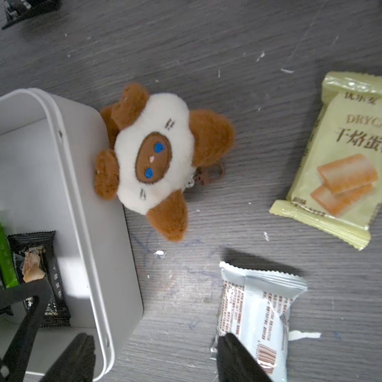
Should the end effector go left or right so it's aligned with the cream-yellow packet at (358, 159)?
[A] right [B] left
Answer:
A
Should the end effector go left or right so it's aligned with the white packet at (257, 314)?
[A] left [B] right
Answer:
B
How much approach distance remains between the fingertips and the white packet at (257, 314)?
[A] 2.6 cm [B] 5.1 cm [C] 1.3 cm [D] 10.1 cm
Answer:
B
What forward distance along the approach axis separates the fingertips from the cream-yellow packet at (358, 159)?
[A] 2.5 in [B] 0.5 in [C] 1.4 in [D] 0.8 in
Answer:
A
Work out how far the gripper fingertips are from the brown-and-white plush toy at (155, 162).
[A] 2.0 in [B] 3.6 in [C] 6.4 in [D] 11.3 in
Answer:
B
